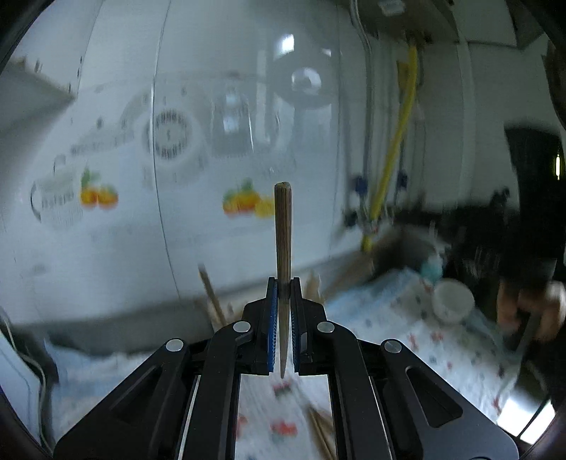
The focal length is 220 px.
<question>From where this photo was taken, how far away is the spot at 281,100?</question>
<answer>12.3 in.</answer>
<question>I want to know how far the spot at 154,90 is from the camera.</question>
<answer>8.4 in.</answer>
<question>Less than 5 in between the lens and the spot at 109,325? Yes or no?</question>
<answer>No.</answer>
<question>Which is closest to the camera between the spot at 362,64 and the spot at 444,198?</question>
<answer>The spot at 362,64.</answer>
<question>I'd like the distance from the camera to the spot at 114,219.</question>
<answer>9.5 in.</answer>
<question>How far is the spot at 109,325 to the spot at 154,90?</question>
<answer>15.0 in.</answer>
